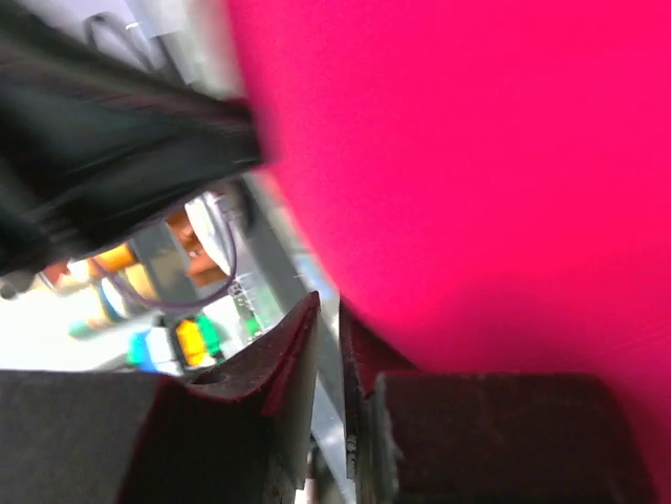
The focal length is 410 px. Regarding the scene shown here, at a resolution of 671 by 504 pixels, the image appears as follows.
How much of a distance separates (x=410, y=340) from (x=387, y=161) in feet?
0.156

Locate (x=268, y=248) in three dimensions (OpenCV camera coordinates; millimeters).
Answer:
(-63, -1, 344)

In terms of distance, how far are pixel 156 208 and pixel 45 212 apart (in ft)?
0.114

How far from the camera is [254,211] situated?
0.339m

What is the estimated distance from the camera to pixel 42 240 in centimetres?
14.3

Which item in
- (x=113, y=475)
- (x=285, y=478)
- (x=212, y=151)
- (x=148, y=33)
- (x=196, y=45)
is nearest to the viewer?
(x=113, y=475)

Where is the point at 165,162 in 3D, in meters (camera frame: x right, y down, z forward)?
(-0.065, -0.032, 0.150)

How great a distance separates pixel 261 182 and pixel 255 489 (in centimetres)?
22.7

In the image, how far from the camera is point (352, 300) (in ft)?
0.429

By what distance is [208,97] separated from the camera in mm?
145

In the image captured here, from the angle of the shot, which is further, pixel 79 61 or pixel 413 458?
pixel 79 61

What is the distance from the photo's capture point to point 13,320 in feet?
6.783

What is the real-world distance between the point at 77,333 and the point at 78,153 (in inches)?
94.42

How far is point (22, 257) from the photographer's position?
13.5cm

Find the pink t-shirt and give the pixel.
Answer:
[473, 158]

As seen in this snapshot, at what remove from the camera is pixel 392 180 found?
9.8 centimetres

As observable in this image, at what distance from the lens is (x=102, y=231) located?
0.152 meters

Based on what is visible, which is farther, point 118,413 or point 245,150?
point 245,150
